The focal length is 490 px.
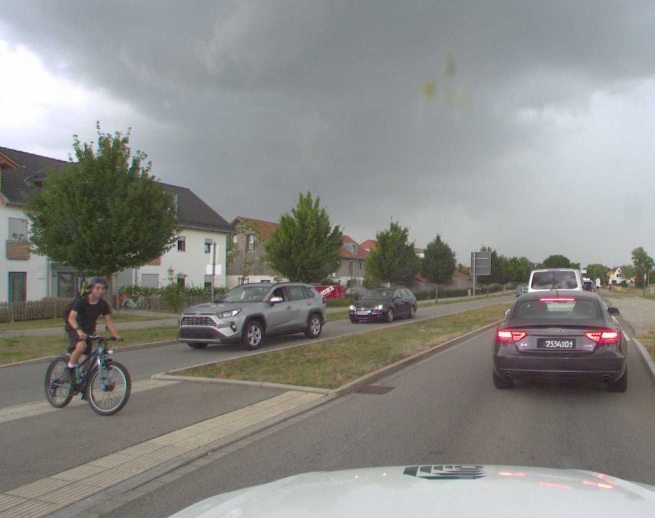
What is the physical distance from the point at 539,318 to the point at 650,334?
8.72 m

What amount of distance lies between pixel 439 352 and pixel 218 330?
510 centimetres

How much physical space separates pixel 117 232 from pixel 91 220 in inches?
30.6

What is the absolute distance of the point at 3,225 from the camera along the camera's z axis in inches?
1210

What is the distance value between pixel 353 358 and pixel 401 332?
16.0ft

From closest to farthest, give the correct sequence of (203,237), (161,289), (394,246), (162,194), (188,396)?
(188,396), (162,194), (161,289), (394,246), (203,237)

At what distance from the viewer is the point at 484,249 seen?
6995cm

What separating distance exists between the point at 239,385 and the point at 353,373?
1781 millimetres

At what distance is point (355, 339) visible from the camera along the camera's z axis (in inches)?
508

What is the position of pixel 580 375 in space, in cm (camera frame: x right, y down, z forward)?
(308, 142, 543)

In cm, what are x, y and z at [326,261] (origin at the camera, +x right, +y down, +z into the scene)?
(20, 18, 2767)

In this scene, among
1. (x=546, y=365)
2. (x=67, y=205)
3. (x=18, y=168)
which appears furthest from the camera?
(x=18, y=168)

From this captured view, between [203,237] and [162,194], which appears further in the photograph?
[203,237]

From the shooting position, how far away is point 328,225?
27944mm

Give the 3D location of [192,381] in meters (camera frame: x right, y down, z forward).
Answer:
(-1.99, 1.90, 8.20)

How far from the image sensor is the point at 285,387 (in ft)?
24.2

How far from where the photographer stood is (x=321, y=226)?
28.1 m

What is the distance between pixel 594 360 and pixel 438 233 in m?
45.8

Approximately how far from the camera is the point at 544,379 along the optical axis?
560 cm

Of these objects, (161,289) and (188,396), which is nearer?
(188,396)

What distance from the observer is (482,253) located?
57916 mm

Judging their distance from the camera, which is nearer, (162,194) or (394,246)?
(162,194)

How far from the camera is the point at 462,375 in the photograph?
7.81m
